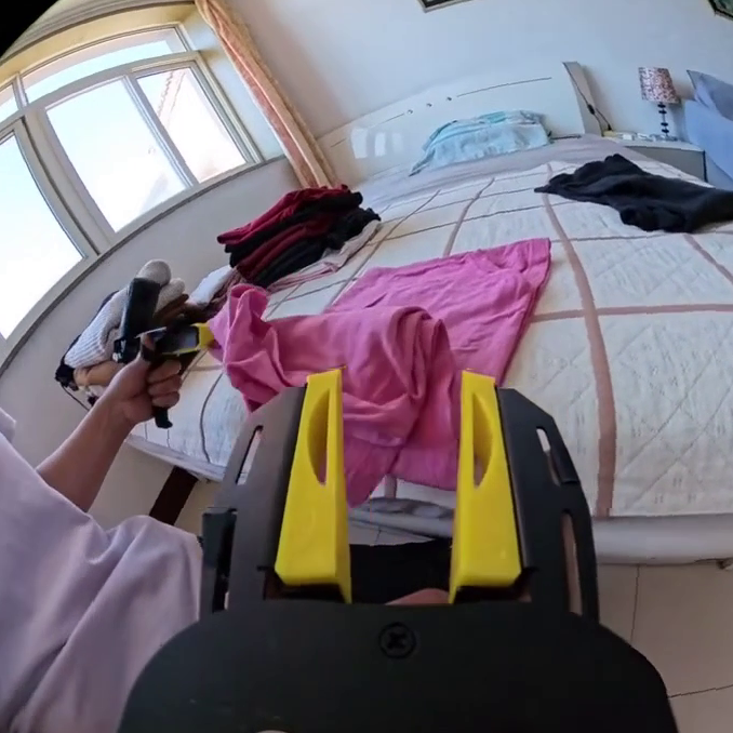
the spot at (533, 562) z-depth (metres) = 0.050
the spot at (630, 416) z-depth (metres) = 0.165
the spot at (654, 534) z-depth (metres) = 0.149
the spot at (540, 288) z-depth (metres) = 0.300
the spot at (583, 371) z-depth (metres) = 0.205
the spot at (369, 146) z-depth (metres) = 2.086
